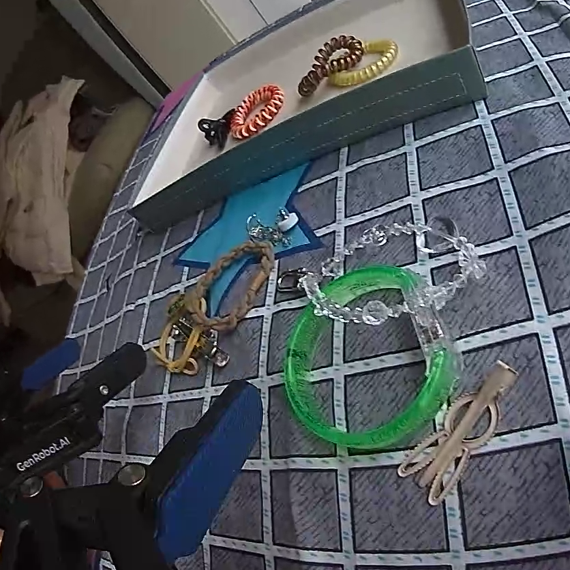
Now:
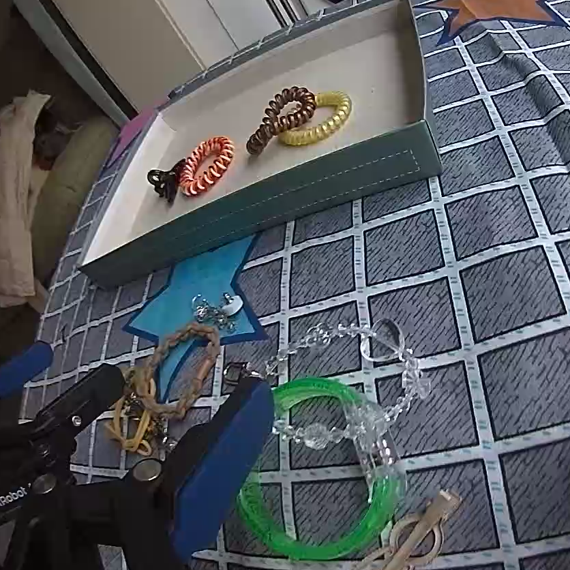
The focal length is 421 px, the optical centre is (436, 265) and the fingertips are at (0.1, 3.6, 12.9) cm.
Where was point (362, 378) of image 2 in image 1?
[418, 269]
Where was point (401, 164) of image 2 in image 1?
[449, 87]
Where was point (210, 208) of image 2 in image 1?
[263, 139]
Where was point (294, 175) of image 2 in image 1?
[347, 102]
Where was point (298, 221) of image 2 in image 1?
[352, 147]
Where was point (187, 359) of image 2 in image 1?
[240, 276]
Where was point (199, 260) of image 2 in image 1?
[252, 191]
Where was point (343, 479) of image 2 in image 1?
[398, 366]
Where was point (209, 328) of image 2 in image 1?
[264, 244]
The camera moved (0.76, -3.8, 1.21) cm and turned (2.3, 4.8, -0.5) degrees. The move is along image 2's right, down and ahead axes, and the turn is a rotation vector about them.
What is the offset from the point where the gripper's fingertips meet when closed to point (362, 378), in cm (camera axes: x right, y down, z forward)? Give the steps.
In image 1: (418, 269)
Lens distortion: small
With the camera's turn undone = (418, 269) rotated by (-2.3, -4.8, 0.5) degrees = (382, 286)
Shift in y = 286 - 378 = -92 px
Pixels from centre = 286 - 265 = 21 px
Depth = (focal length · move down - pixels from centre · move ahead) / shift = (421 · (-3.8) - 21 · 1.21) / (-92) = (-1599.8 - 25.41) / (-92) = -1625.21 / (-92) = 17.7 cm
Right of the camera ≈ -3.2 cm
Down from the camera ≈ 4.9 cm
From the fingertips = (right, down, depth) - fingertips = (-3.2, 4.9, 17.7) - (0.1, 3.6, 12.9) = (-3.3, 1.3, 4.8) cm
Between the fingers? no
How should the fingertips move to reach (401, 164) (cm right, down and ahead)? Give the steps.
In image 1: (449, 87)
Lens distortion: too large to triangulate
Depth by eye ≈ 20.8 cm
Right of the camera = (x - centre x) · depth / focal length = (401 - 436) · 20.8 / 421 = -1.7 cm
Down from the camera = (y - centre y) · depth / focal length = (164 - 265) · 20.8 / 421 = -5.0 cm
From the fingertips = (right, down, depth) - fingertips = (-1.7, -5.0, 20.8) - (0.1, 3.6, 12.9) = (-1.8, -8.6, 7.9) cm
Between the fingers? no
